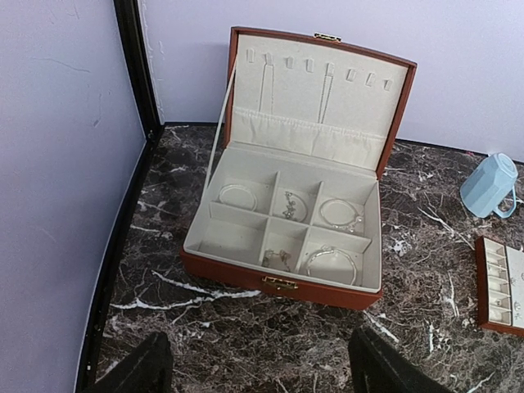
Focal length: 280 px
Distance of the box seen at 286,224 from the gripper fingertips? 266 mm
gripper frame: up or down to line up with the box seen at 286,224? down
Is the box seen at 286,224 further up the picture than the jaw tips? yes
